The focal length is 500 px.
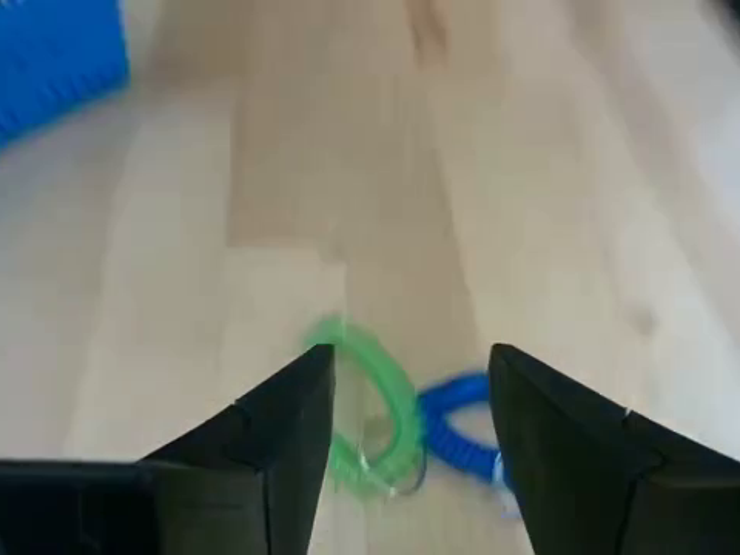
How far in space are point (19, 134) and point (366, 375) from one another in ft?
0.653

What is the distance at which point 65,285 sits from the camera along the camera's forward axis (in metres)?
0.189

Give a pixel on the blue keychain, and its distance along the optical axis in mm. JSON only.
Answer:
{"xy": [461, 433], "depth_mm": 165}

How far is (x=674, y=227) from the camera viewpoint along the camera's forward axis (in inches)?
8.72

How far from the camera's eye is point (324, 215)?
0.214 m

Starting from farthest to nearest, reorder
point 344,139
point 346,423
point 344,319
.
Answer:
point 344,139
point 344,319
point 346,423

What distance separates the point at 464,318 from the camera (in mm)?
191

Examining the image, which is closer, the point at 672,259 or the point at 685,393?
the point at 685,393

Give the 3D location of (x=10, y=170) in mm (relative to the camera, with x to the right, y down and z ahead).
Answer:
(-162, -48, 219)

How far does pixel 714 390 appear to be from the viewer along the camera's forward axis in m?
0.180

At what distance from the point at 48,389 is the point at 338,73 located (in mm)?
202

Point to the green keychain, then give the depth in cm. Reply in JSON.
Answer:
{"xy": [366, 407], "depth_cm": 17.0}

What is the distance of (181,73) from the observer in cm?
26.1

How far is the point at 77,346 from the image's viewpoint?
17.6 cm

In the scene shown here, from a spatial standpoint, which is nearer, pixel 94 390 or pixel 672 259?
pixel 94 390

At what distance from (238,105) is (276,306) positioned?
0.119 metres

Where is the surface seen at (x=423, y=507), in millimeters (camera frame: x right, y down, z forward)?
(16, 71, 154)

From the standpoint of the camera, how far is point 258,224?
210 millimetres

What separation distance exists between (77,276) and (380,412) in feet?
0.421
